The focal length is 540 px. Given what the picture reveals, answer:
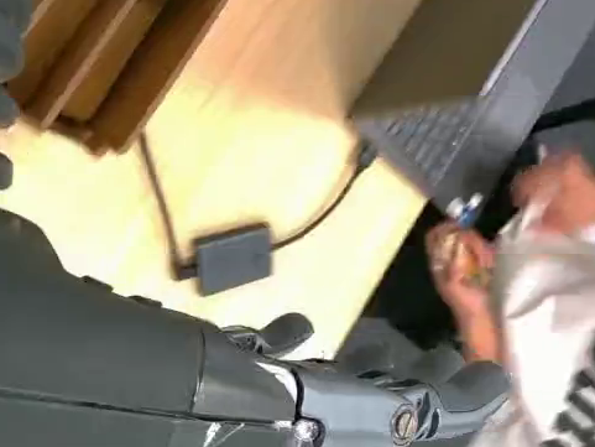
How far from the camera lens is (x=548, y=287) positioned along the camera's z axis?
2.632ft

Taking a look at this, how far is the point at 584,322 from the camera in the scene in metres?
0.77

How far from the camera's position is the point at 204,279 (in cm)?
46.2

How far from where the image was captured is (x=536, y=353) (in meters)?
0.79
